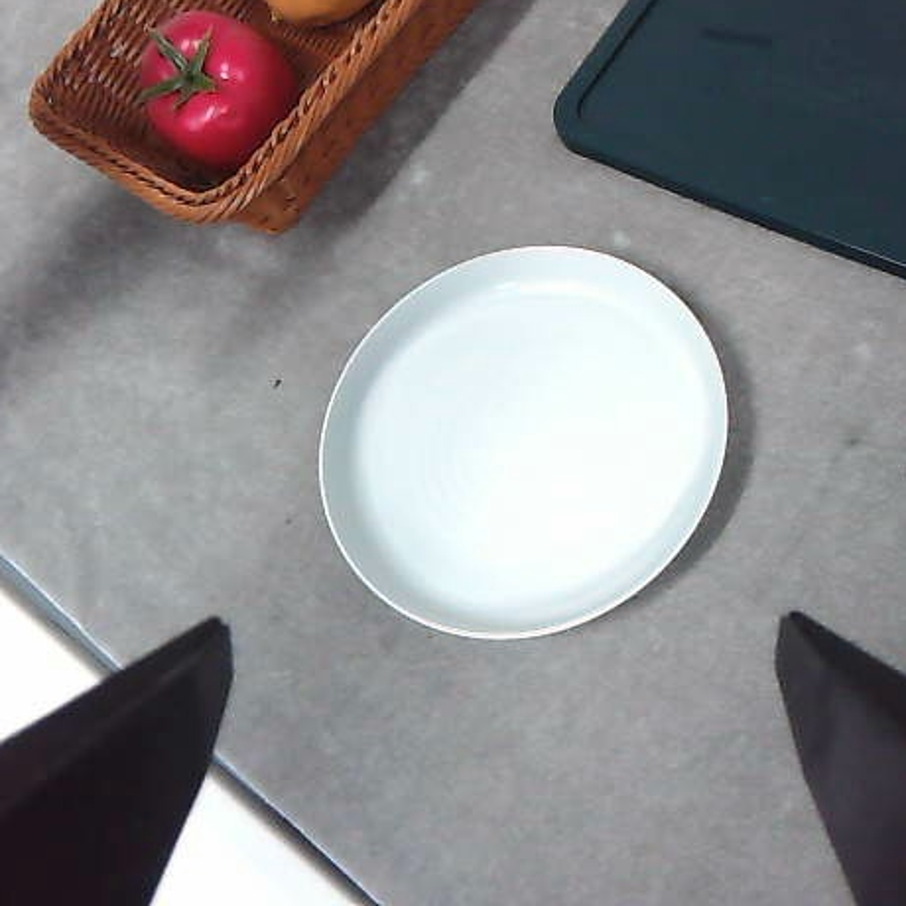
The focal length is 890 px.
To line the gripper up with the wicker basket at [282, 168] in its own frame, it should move 11.0 cm to the left and 3.4 cm up.
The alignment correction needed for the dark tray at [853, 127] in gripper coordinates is 16.2 cm to the right and 5.4 cm up.
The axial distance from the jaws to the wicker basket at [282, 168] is 35.4 cm.
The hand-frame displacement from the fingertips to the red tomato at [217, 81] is 14.6 cm to the left, 7.3 cm up and 38.4 cm forward.
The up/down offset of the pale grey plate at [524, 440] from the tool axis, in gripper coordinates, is 7.8 cm down.
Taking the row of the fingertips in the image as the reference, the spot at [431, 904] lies below it.
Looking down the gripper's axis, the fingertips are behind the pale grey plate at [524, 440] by 27.1 cm.
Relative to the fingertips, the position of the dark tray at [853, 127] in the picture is higher.
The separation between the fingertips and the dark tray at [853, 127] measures 37.5 cm.
